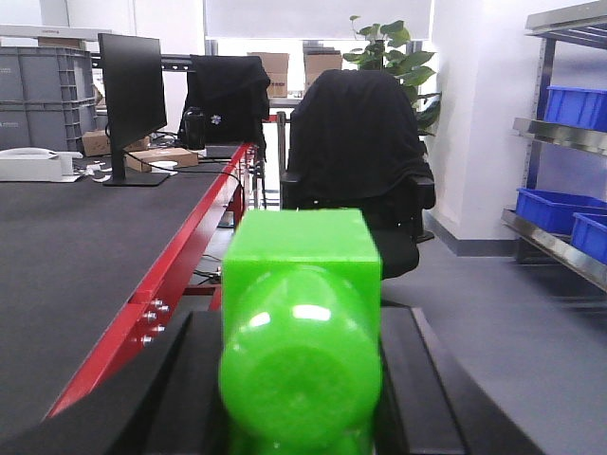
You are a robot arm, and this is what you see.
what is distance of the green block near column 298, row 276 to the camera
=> 8.7 cm
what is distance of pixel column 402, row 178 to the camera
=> 219.4 cm
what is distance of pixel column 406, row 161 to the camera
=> 222.1 cm
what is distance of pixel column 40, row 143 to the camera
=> 194.3 cm
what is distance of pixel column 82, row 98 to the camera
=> 204.6 cm
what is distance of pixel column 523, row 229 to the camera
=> 270.3 cm
